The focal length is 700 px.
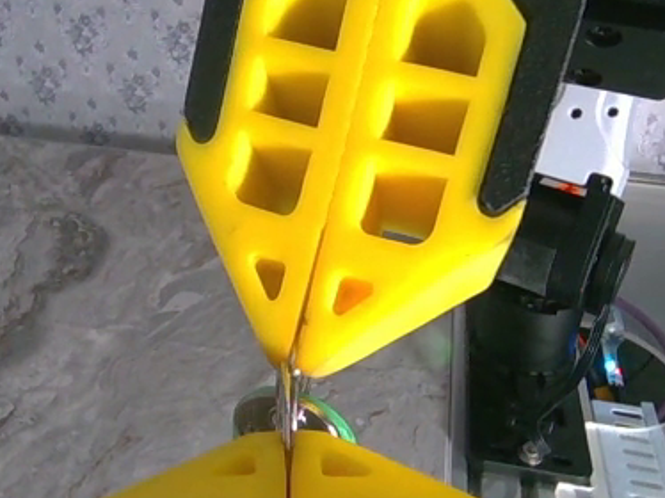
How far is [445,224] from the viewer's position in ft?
0.31

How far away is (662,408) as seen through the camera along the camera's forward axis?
0.47 meters

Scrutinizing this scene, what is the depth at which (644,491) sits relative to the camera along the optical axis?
0.41 m

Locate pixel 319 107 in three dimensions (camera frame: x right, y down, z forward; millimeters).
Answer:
(-2, -21, 104)

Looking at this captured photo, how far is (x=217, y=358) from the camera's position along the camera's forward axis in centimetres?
48.1

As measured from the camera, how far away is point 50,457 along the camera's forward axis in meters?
0.40

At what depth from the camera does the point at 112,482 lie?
39.3 cm

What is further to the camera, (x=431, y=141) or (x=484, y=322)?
(x=484, y=322)

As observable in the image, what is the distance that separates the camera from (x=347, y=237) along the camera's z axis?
9.7 centimetres

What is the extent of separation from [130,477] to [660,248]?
1.569ft

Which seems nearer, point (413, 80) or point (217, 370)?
point (413, 80)

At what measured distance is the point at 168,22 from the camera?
736mm

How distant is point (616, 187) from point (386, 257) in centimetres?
33.1

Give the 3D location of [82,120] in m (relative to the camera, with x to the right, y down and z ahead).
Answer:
(-0.303, -0.156, 0.818)

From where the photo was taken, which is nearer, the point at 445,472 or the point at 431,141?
the point at 431,141

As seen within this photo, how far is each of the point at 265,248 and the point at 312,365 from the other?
0.02m

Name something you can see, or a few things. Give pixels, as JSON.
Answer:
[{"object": "green tag", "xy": [336, 420]}, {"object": "thin metal keyring", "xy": [290, 399]}]
